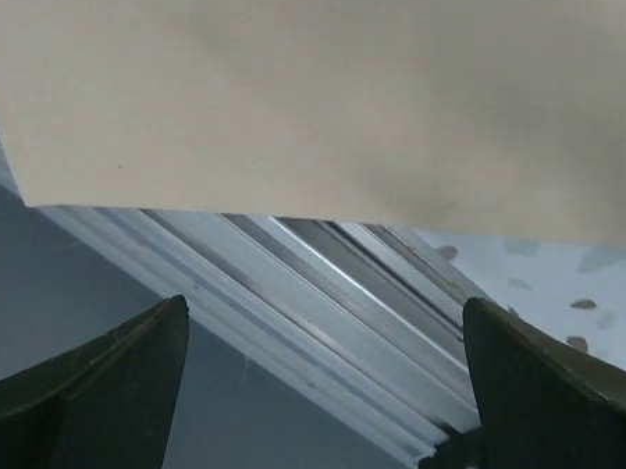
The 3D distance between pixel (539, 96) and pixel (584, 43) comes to 21 mm.
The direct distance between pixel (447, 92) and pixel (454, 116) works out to 9 mm.
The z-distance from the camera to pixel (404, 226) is 228 mm.
